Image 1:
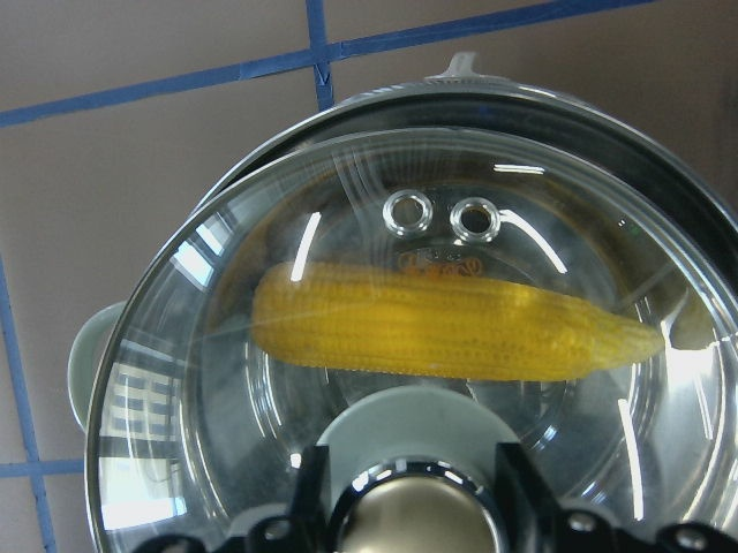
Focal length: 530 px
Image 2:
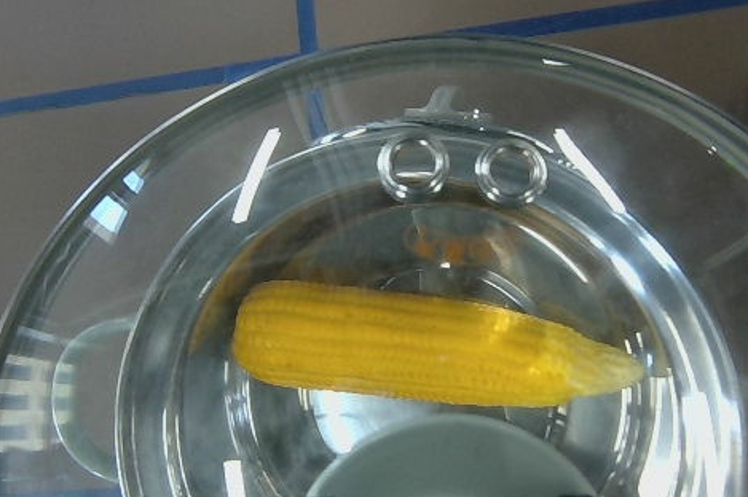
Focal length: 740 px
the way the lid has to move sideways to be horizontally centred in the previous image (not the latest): left.
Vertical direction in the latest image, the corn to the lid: up.
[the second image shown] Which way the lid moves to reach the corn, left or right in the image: left.
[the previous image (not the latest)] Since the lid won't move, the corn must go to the right in the image to meet it.
